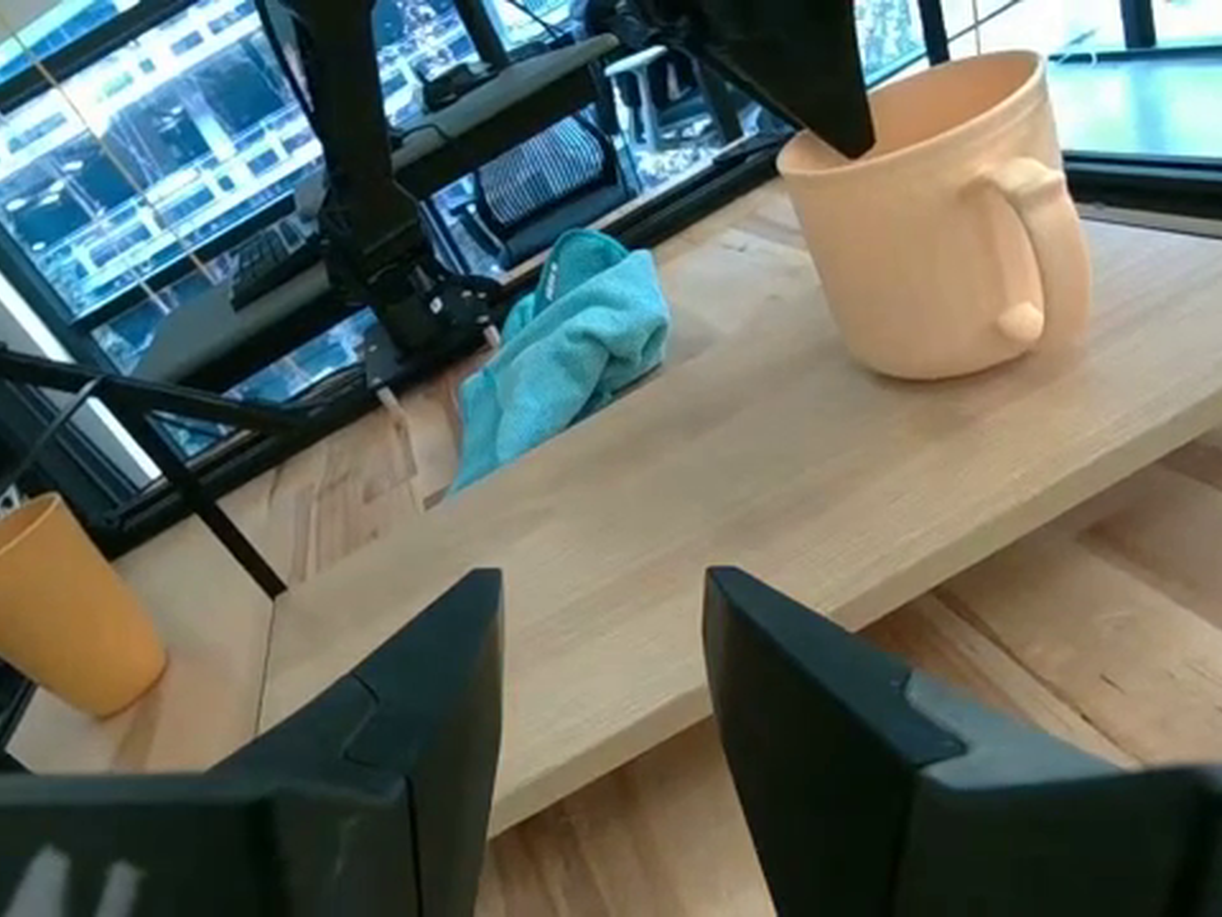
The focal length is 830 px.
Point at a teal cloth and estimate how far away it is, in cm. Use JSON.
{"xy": [584, 329], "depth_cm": 48.8}
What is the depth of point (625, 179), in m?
3.211
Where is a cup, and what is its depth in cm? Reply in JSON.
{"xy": [940, 217], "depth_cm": 25.6}
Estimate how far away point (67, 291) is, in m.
3.559
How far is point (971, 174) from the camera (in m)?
0.245
